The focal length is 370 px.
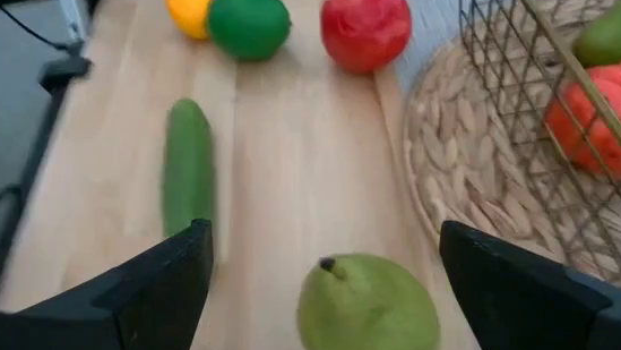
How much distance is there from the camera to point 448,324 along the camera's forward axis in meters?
0.24

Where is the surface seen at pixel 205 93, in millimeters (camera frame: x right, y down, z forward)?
(-109, -84, 372)

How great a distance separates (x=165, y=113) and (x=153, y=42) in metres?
0.12

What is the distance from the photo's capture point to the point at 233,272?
27.4 centimetres

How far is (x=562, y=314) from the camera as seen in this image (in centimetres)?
6.6

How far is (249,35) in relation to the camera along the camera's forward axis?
0.35 metres

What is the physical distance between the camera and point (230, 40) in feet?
1.15

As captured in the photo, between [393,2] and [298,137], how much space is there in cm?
13.9

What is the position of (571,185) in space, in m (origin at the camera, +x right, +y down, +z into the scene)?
(0.186, 0.007, 0.265)

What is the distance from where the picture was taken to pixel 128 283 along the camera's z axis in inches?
2.58

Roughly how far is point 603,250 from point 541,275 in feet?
0.74

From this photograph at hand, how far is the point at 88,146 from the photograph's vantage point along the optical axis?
356mm

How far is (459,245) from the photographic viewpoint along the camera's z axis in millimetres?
98

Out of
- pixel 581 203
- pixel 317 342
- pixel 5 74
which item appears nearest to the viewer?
pixel 317 342

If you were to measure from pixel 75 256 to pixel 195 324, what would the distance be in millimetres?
269

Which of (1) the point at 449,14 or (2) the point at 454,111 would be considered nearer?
(2) the point at 454,111

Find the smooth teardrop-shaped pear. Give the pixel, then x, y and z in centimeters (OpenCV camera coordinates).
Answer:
[369,315], at (2.8, 6.6, 17.3)

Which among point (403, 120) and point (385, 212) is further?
point (403, 120)
